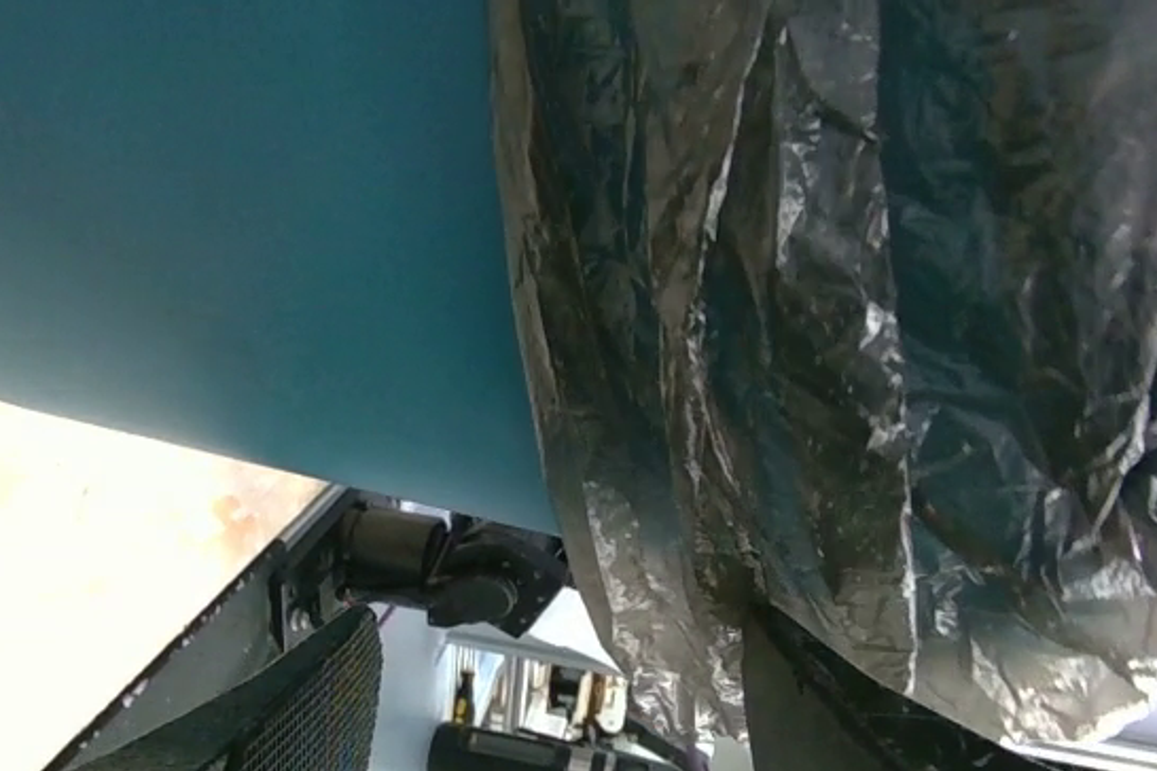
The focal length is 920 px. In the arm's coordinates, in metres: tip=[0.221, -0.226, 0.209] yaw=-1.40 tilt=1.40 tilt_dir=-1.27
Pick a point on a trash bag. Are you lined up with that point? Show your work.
Trash bag: pixel (980, 265)
Spot straight below the gripper: left of the picture
Error right in the picture ≈ 0.001 m
Error up in the picture ≈ 0.068 m
Picture right, in the arm's axes = (cos(yaw), sin(yaw)) = (cos(-1.40), sin(-1.40)) = (0.170, -0.985)
Picture up, in the arm's axes = (-sin(yaw), cos(yaw)) = (0.985, 0.170)
Move = error right × picture right + error up × picture up = 0.001 × (0.170, -0.985) + 0.068 × (0.985, 0.170) = (0.067, 0.011) m
New position = tip + move = (0.221, -0.226) + (0.067, 0.011) = (0.288, -0.215) m
Distance to move = √(0.067² + 0.011²) = 0.068 m
Lined up (within 0.02 m)? 0.068 ≥ 0.02, so no
